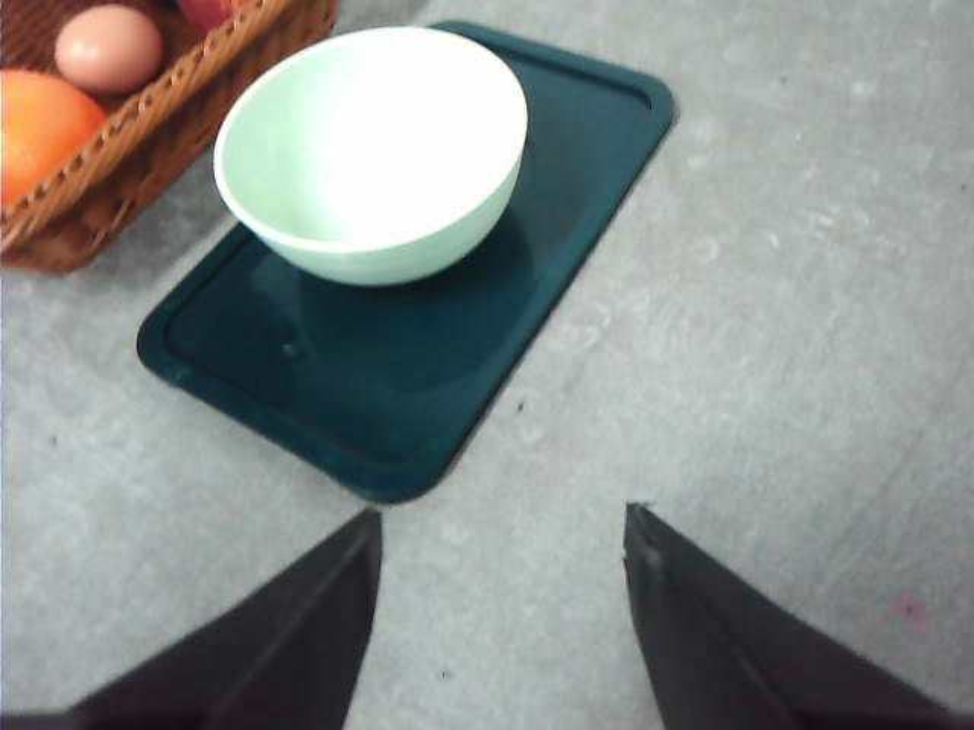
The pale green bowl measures 13 cm across.
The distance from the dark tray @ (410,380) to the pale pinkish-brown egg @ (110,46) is 26 cm.
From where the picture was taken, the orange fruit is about 31 cm away.
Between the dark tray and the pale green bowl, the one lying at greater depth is the pale green bowl.
